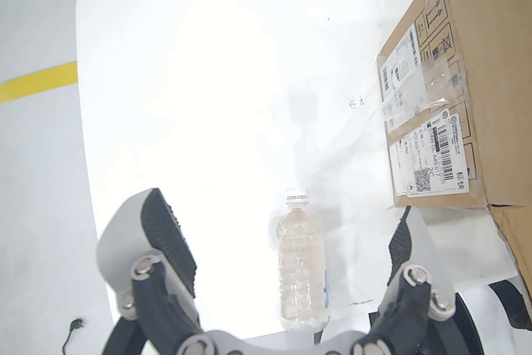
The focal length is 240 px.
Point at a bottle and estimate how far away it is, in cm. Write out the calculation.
Location: (302, 262)
Edge pixels: (297, 189), (305, 331)
Size in pixels = sqrt((305 - 297)**2 + (331 - 189)**2) = 142 px
True size ~ 16.9 cm
Distance = focal length * true size / size in pixels = 240 * 16.9 / 142 = 28.6 cm
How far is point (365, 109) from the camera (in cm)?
35.6
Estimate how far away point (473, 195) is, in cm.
20.4
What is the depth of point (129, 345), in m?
0.074
